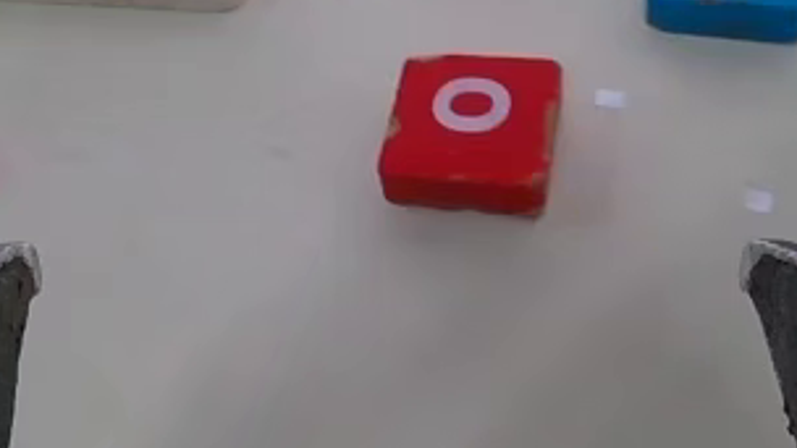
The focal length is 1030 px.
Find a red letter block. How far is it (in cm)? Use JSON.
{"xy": [470, 134], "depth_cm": 18.1}
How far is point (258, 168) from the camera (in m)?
0.198
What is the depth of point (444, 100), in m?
0.186
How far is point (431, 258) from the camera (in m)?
0.177
